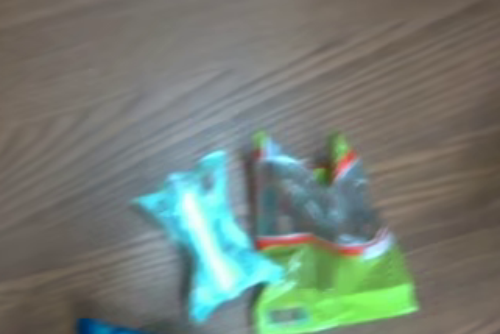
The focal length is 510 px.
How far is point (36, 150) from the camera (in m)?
0.438
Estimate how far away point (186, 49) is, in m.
0.458
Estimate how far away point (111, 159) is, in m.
0.443
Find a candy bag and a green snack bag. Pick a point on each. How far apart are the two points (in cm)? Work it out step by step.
Candy bag: at (190, 205), depth ≈ 39.8 cm
Green snack bag: at (346, 286), depth ≈ 41.8 cm
Offset in the image plane ≈ 14.5 cm
Depth offset = 41.8 - 39.8 = 2.0 cm
Total distance = sqrt(offset in the image plane^2 + depth offset^2) = sqrt(14.5^2 + 2.0^2) = 14.6 cm
